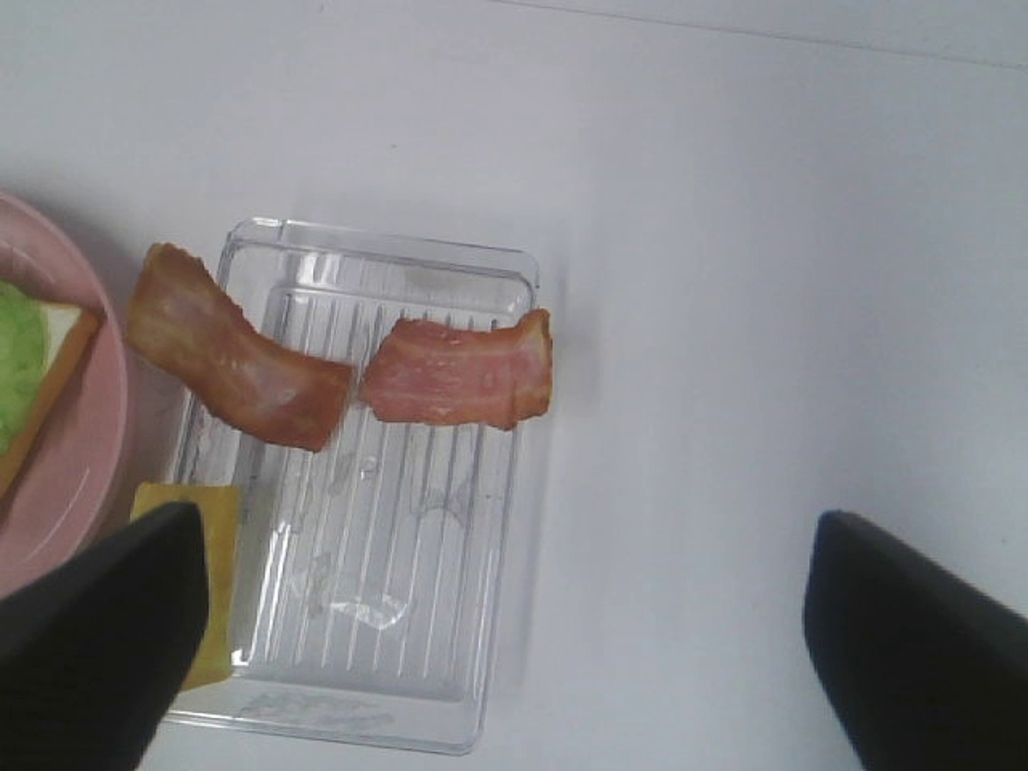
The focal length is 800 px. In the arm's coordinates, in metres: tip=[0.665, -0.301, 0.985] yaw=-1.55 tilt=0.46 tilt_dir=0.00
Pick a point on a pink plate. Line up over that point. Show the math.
Pink plate: at (55, 505)
Going straight down, the gripper lands at: (493, 475)
Error right in the image: about -0.189 m
Error up in the image: about -0.013 m
Image right, in the arm's axes = (cos(yaw), sin(yaw)) = (cos(-1.55), sin(-1.55)) = (0.021, -1.000)
Image up, in the arm's axes = (-sin(yaw), cos(yaw)) = (1.000, 0.021)
Move = error right * image right + error up * image up = -0.189 * (0.021, -1.000) + (-0.013) * (1.000, 0.021) = (-0.017, 0.189) m
New position = tip + move = (0.665, -0.301) + (-0.017, 0.189) = (0.648, -0.112) m
Length of the move = sqrt((-0.017)^2 + 0.189^2) = 0.190 m
Lined up before the move (within 0.02 m)? 0.190 >= 0.02, so no
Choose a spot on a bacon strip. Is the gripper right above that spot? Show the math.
Bacon strip: at (280, 394)
Going straight down, the gripper lands at: (493, 475)
Error right in the image: about -0.095 m
Error up in the image: about 0.035 m
Image right, in the arm's axes = (cos(yaw), sin(yaw)) = (cos(-1.55), sin(-1.55)) = (0.021, -1.000)
Image up, in the arm's axes = (-sin(yaw), cos(yaw)) = (1.000, 0.021)
Move = error right * image right + error up * image up = -0.095 * (0.021, -1.000) + 0.035 * (1.000, 0.021) = (0.033, 0.096) m
New position = tip + move = (0.665, -0.301) + (0.033, 0.096) = (0.698, -0.205) m
Length of the move = sqrt(0.033^2 + 0.096^2) = 0.102 m
Lined up (within 0.02 m)? 0.102 >= 0.02, so no
